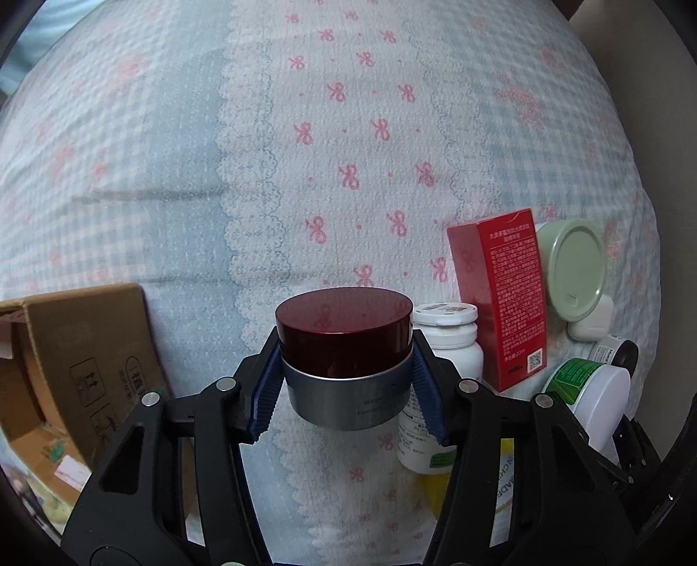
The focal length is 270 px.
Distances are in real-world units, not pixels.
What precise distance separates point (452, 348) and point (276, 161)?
144 mm

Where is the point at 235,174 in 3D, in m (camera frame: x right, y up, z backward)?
(-0.069, 0.056, -0.147)

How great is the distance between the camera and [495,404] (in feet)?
0.213

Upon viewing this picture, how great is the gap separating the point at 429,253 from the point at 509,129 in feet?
0.401

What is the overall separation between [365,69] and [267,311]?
6.91 inches

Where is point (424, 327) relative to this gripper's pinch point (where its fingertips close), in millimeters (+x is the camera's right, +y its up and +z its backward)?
(40, 4, -1)

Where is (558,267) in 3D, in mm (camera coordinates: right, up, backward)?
(129, 0, -128)

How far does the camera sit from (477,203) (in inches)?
6.25

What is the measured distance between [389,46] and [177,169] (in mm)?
177

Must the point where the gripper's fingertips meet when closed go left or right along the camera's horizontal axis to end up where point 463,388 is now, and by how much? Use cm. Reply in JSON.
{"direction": "right", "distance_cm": 3.8}

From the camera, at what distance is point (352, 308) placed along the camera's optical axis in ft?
0.344

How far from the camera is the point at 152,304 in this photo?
14.8cm

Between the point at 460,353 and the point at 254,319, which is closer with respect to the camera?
the point at 460,353

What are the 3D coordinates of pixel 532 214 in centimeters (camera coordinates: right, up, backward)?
(13.7, 3.9, -16.1)

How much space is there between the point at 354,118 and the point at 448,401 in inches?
6.27

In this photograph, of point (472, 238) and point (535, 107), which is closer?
point (472, 238)

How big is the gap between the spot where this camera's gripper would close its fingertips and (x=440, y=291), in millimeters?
68

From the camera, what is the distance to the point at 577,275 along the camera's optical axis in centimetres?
12.8

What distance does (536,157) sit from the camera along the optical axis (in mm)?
160

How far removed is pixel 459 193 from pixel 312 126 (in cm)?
10.2

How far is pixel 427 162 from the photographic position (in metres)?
0.156

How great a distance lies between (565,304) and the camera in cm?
12.8

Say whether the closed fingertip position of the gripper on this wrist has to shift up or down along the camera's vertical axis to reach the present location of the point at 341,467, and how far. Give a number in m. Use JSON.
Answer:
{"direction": "down", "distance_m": 0.115}

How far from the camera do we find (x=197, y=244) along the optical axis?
148 millimetres
